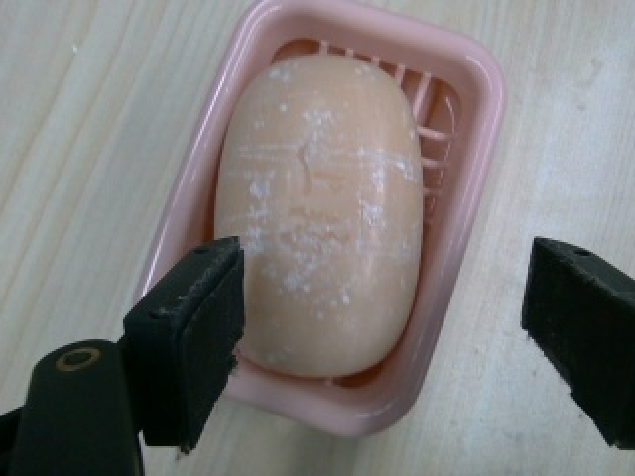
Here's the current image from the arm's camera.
Operator: So how far away from us is the soap bar near column 320, row 187 in this picture?
Robot: 11.0 cm
Operator: So how far away from us is the pink soap dish near column 441, row 66 in this picture?
Robot: 13.2 cm
Operator: Width across the soap bar near column 320, row 187, please.
Robot: 5.6 cm
Operator: Work out how long the soap bar near column 320, row 187 is.
Robot: 8.7 cm
